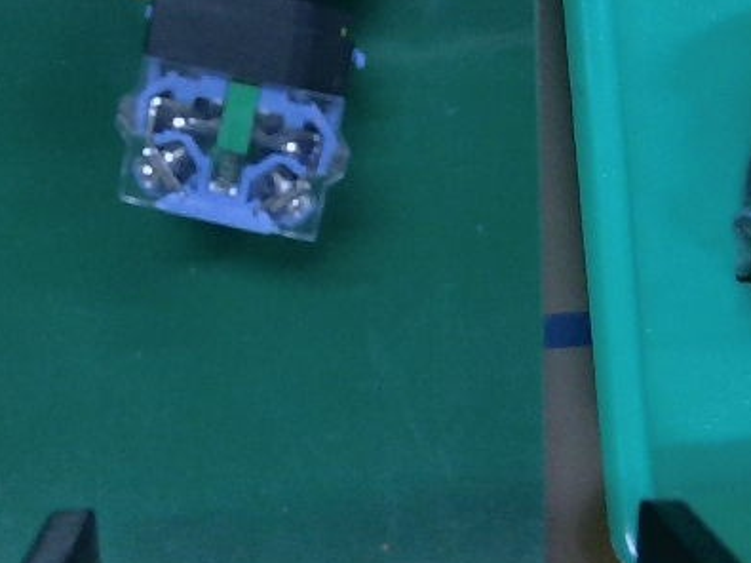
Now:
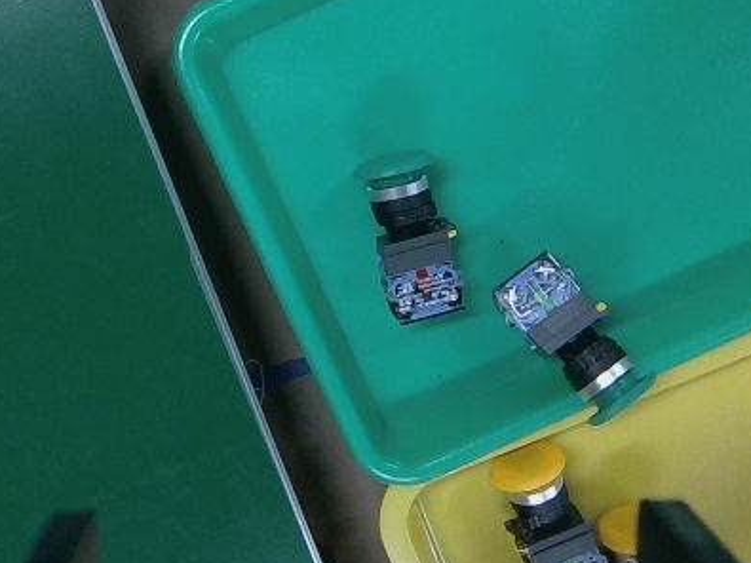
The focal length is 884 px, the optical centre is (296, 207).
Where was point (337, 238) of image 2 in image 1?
[687, 119]
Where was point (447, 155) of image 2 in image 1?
out of view
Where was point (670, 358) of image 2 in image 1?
out of view
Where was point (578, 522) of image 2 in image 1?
out of view
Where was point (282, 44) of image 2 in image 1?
out of view
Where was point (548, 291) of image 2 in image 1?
out of view
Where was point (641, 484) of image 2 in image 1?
out of view
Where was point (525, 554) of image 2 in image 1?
out of view
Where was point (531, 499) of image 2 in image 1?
out of view
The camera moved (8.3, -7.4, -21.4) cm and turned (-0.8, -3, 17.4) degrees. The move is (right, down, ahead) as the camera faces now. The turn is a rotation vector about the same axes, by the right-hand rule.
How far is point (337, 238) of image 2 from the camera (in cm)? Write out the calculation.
Match in image 1: (687, 119)
Lens distortion: small
With the camera's turn undone = (687, 119) rotated by (0.8, 3, -17.4) degrees = (696, -19)
Parallax in x = 696 - 337 = 359 px
Pixels from centre = 696 - 296 = 400 px
Depth = (focal length * move right - pixels from centre * move ahead) / parallax = (884 * 8.3 - 400 * (-21.4)) / 359 = (7337.2 - (-8560)) / 359 = 15897.2 / 359 = 44.3 cm
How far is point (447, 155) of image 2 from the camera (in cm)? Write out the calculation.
Match in image 1: out of view, so can't triangulate
Depth by eye: about 43.9 cm
